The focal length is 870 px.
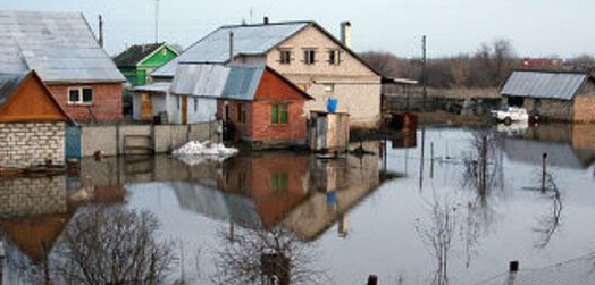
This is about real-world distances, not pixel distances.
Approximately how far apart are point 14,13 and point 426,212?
23.2 meters

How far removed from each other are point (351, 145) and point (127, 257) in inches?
976

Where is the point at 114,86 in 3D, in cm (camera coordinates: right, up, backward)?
(-733, 222, -3491)

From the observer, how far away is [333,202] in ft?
70.0

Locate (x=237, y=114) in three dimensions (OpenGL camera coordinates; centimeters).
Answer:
(-226, 107, -3304)

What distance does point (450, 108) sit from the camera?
52250 millimetres

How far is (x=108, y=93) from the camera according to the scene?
114 feet

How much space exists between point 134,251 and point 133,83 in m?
43.3

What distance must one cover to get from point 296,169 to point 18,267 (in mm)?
14346

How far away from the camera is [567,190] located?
2372 centimetres

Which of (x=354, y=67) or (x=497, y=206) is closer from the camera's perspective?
(x=497, y=206)

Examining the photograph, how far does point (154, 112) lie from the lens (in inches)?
1506

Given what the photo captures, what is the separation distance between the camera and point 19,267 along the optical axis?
13.6 metres

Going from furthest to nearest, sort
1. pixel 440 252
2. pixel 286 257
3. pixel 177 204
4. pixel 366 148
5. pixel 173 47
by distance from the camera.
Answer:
pixel 173 47
pixel 366 148
pixel 177 204
pixel 440 252
pixel 286 257

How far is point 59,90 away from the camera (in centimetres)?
3362

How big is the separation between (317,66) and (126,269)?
30791 mm

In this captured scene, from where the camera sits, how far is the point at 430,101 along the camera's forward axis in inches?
2120

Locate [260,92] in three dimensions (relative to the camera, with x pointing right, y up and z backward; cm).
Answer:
(-135, 183, -3199)

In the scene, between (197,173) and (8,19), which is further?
(8,19)

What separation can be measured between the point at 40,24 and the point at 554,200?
23.0 meters

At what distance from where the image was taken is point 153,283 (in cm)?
1105

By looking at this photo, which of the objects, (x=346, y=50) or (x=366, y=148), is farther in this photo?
(x=346, y=50)

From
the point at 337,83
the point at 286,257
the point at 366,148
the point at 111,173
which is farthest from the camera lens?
the point at 337,83
